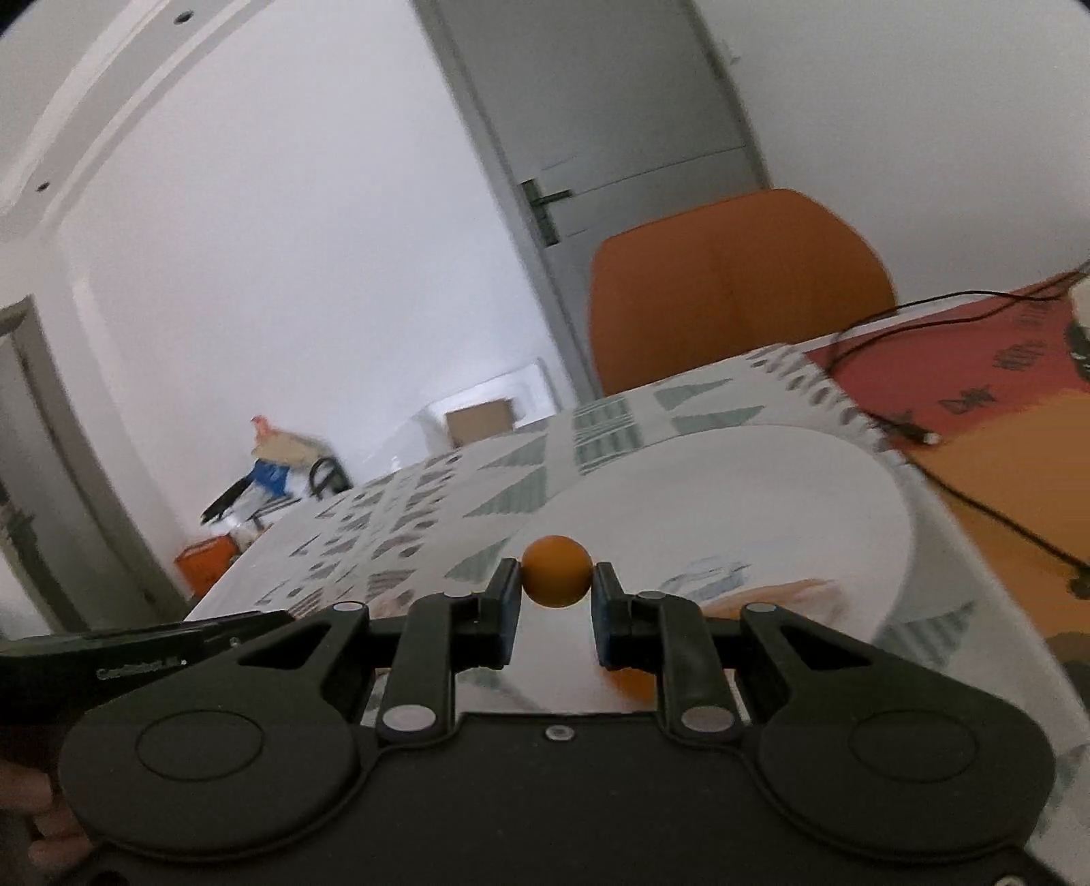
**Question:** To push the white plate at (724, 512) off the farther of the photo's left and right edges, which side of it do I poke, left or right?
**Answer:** right

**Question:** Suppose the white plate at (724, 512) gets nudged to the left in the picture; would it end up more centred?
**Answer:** yes

